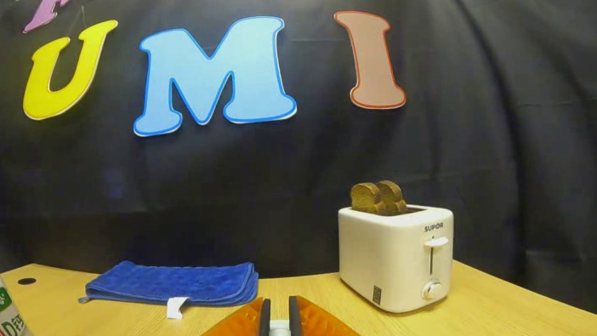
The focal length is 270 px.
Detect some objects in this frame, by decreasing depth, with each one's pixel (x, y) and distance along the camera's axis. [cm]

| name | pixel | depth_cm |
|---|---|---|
| orange letter | [376, 87] | 57.7 |
| blue letter | [247, 53] | 54.8 |
| blue towel | [236, 285] | 44.7 |
| white toaster | [401, 263] | 29.6 |

